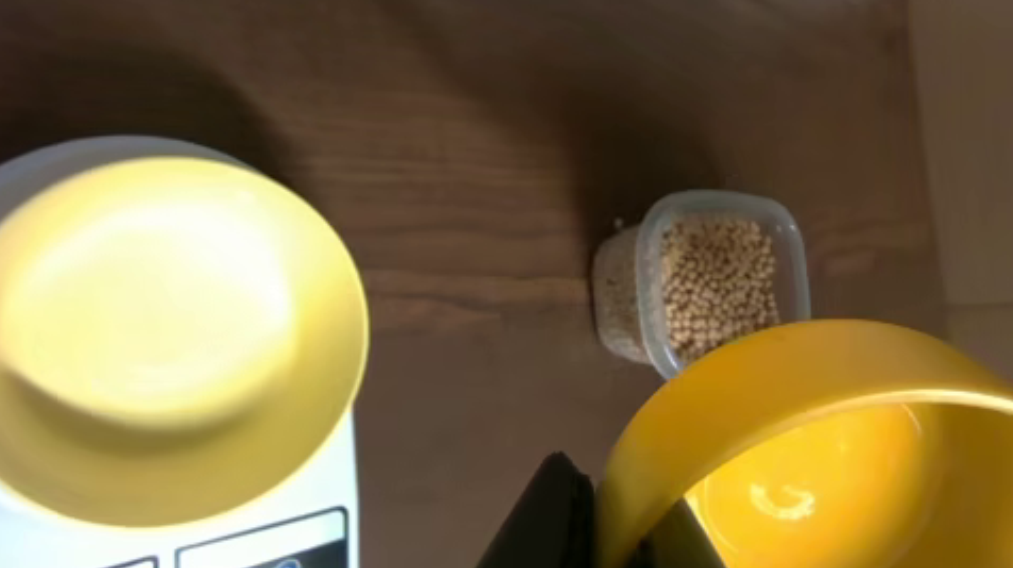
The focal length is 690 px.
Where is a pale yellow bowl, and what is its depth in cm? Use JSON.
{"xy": [156, 337], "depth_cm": 25.4}
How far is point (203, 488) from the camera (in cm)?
23.4
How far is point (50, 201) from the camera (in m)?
0.201
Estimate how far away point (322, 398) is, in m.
0.260
